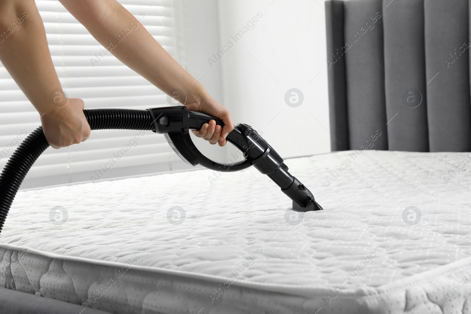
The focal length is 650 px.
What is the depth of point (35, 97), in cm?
104.7
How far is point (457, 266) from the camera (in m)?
0.936
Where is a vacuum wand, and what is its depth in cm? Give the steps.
Position in the image: (242, 141)
Opposite edges: (149, 109), (321, 208)
Size in pixels = √((321 - 149)² + (208 - 109)²) = 198 px
True size ≈ 39.0 cm
Depth = focal length × true size / size in pixels = 650 × 39.0 / 198 = 128.0 cm
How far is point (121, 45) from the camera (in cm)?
125.7
